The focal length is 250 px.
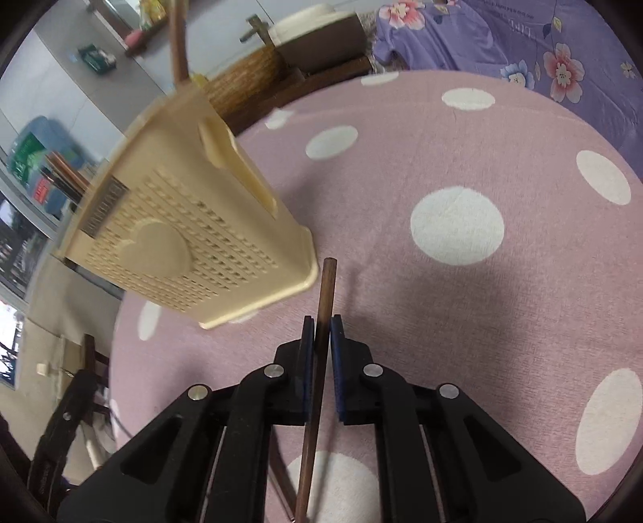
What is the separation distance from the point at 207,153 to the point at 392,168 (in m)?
0.166

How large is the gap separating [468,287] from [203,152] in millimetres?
162

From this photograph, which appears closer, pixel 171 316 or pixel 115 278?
pixel 115 278

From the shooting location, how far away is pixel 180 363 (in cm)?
21.1

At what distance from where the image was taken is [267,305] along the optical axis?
0.195 meters

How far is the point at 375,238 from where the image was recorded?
0.181 metres

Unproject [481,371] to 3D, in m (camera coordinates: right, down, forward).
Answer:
(0.088, 0.061, 0.104)

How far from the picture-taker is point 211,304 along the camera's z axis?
187 mm

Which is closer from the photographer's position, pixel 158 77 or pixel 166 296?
pixel 166 296

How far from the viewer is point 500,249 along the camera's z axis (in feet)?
0.430

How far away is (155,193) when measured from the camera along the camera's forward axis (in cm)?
9.5

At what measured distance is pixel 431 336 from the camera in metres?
0.129

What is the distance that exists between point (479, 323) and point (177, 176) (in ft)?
0.570

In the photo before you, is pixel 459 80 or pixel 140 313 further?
pixel 140 313

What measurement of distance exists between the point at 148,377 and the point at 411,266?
0.316m

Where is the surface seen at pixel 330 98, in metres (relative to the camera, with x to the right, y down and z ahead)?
(0.015, -0.282, 0.366)

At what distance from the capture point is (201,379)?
18.8cm

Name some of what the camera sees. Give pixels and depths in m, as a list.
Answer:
- chopstick (324, 298): 0.132 m
